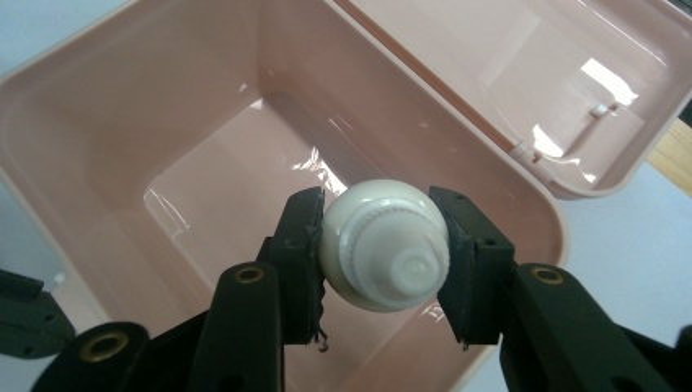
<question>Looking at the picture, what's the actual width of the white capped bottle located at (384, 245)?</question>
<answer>About 2.9 cm</answer>
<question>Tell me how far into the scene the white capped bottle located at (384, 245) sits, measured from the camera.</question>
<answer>About 7.6 cm</answer>
